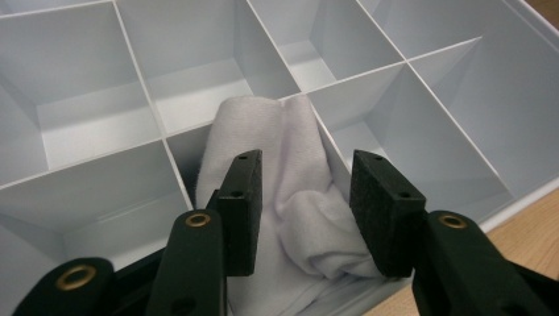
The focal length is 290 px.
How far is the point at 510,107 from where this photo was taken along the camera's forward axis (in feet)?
0.528

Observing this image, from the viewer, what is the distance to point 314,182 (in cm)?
11.8

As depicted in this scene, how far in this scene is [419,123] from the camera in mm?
152

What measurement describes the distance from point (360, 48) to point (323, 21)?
0.039 m

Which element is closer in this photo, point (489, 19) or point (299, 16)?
point (489, 19)

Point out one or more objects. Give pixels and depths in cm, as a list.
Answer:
- white cloth [290,191]: 11.3 cm

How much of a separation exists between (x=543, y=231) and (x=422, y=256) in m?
0.186

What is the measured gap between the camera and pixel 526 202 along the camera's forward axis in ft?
0.300

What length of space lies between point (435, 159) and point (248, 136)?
108 millimetres

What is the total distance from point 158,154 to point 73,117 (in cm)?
8.9

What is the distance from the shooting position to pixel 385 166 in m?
0.081

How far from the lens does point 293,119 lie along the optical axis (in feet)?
0.387

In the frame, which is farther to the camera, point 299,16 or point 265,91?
point 299,16

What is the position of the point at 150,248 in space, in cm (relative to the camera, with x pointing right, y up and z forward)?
(-6.4, -4.3, 13.9)

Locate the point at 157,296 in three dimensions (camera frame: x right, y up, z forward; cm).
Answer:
(-2.0, -2.2, 4.5)

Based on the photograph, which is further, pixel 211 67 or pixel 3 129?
pixel 211 67

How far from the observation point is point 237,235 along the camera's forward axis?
0.069 m

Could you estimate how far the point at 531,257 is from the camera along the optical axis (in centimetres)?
17.5
